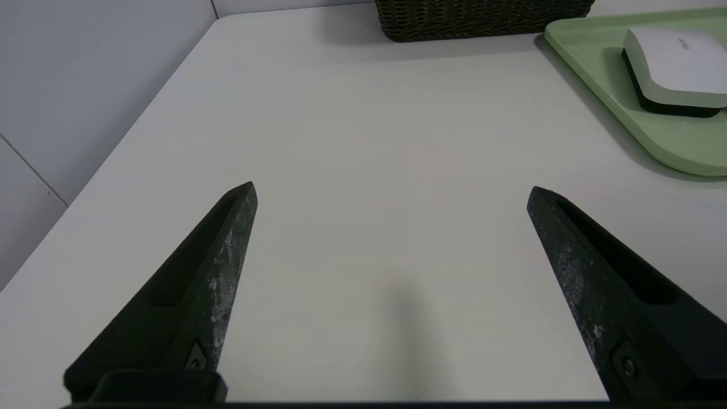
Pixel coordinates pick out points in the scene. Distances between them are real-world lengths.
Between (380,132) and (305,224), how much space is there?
0.365 feet

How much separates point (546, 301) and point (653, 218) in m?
0.097

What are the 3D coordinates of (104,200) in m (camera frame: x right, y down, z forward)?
(-0.192, -0.005, 0.270)

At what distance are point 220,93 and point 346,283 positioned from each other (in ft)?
0.896

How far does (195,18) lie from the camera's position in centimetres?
49.8

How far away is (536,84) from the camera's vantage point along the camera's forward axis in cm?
34.1

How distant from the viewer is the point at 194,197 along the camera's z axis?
10.44 inches

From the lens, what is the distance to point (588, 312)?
0.090 m

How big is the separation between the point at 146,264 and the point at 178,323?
0.602 feet

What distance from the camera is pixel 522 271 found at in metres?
0.200

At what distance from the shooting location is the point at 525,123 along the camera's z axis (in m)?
0.297

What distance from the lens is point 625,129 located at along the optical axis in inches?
11.08

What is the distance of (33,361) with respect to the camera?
0.607 ft

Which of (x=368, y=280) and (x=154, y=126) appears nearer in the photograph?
(x=368, y=280)

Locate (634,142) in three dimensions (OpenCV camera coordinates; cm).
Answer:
(20.2, -4.8, 27.0)

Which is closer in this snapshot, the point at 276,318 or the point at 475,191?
the point at 276,318

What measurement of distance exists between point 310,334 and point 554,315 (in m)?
0.122

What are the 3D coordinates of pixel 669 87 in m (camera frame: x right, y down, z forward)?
(0.232, -0.090, 0.273)

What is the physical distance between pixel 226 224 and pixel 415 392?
116 mm

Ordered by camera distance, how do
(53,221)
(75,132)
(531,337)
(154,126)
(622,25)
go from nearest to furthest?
1. (531,337)
2. (53,221)
3. (75,132)
4. (154,126)
5. (622,25)

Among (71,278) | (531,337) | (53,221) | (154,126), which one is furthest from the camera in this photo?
(154,126)

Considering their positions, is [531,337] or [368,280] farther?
[368,280]

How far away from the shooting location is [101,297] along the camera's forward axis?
210 millimetres
